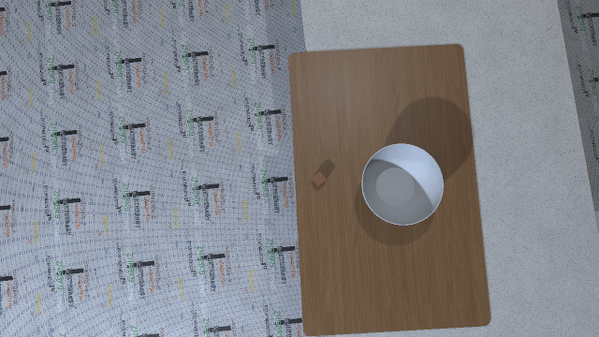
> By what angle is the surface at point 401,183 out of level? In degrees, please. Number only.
0
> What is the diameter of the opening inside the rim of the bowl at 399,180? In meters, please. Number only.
0.17
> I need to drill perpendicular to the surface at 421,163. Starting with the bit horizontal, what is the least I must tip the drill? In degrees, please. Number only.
30
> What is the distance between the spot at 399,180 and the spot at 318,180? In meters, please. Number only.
0.18
